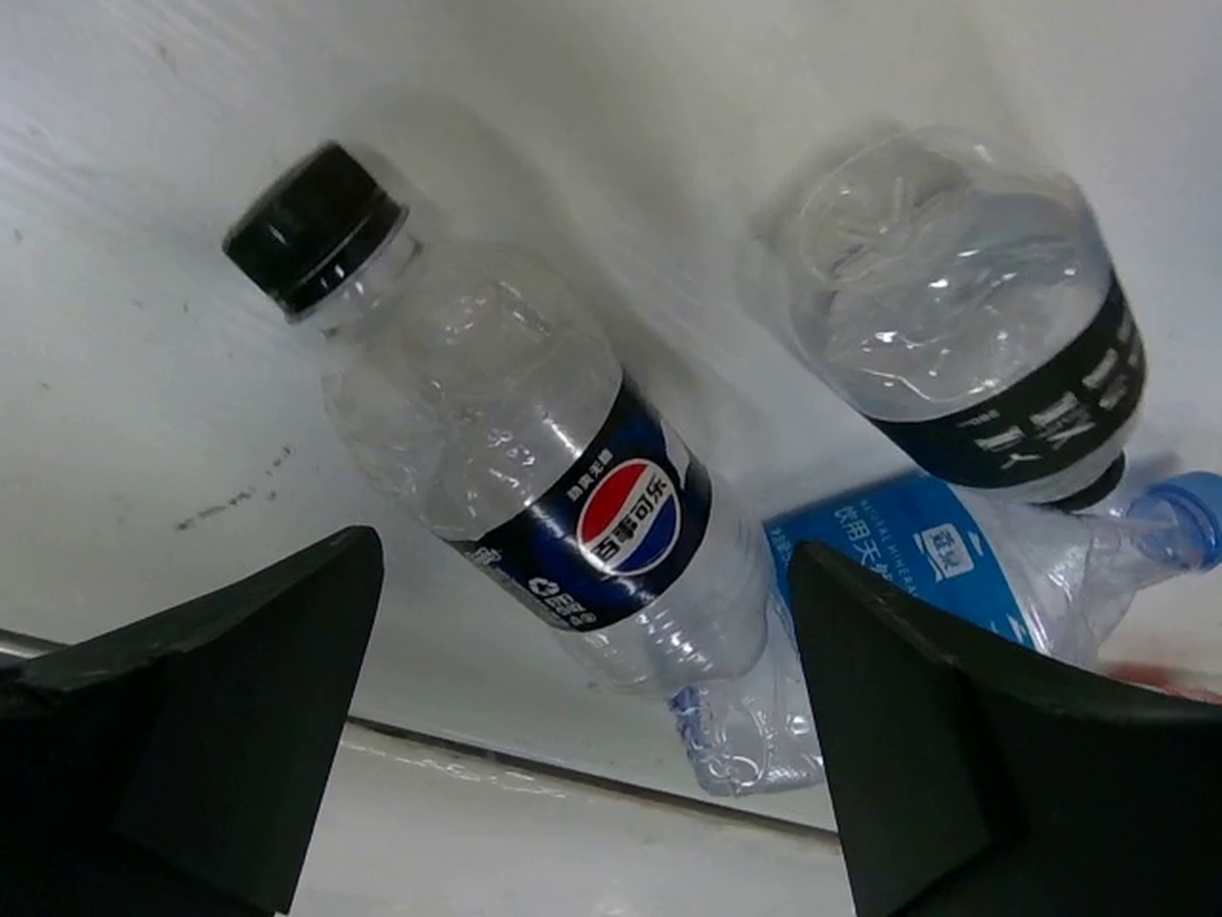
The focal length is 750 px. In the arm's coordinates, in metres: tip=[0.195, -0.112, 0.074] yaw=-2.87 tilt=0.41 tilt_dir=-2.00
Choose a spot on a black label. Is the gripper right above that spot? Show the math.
Black label: at (604, 543)
Where the gripper would land: (569, 520)
Offset right in the image: about 0.007 m
Offset up in the image: about -0.007 m
Image right, in the arm's axes = (cos(yaw), sin(yaw)) = (cos(-2.87), sin(-2.87)) = (-0.963, -0.268)
Image up, in the arm's axes = (-sin(yaw), cos(yaw)) = (0.268, -0.963)
Move = offset right * image right + offset up * image up = 0.007 * (-0.963, -0.268) + (-0.007) * (0.268, -0.963) = (-0.009, 0.005) m
Target = tip + move = (0.195, -0.112) + (-0.009, 0.005) = (0.186, -0.107) m
Length of the move = sqrt((-0.009)^2 + 0.005^2) = 0.010 m
Lined up (within 0.02 m)? 0.010 < 0.02, so yes
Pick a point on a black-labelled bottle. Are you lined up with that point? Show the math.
Black-labelled bottle: at (482, 402)
Where the gripper would land: (569, 520)
Offset right in the image: about -0.015 m
Offset up in the image: about 0.025 m
Image right, in the arm's axes = (cos(yaw), sin(yaw)) = (cos(-2.87), sin(-2.87)) = (-0.963, -0.268)
Image up, in the arm's axes = (-sin(yaw), cos(yaw)) = (0.268, -0.963)
Move = offset right * image right + offset up * image up = -0.015 * (-0.963, -0.268) + 0.025 * (0.268, -0.963) = (0.021, -0.020) m
Target = tip + move = (0.195, -0.112) + (0.021, -0.020) = (0.216, -0.132) m
Length of the move = sqrt(0.021^2 + (-0.020)^2) = 0.029 m
Lined up (within 0.02 m)? 0.029 >= 0.02, so no
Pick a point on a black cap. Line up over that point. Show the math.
Black cap: at (325, 218)
Where the gripper would land: (569, 520)
Offset right in the image: about -0.038 m
Offset up in the image: about 0.059 m
Image right, in the arm's axes = (cos(yaw), sin(yaw)) = (cos(-2.87), sin(-2.87)) = (-0.963, -0.268)
Image up, in the arm's axes = (-sin(yaw), cos(yaw)) = (0.268, -0.963)
Move = offset right * image right + offset up * image up = -0.038 * (-0.963, -0.268) + 0.059 * (0.268, -0.963) = (0.052, -0.047) m
Target = tip + move = (0.195, -0.112) + (0.052, -0.047) = (0.247, -0.159) m
Length of the move = sqrt(0.052^2 + (-0.047)^2) = 0.070 m
Lined up already (within 0.02 m)? 0.070 >= 0.02, so no
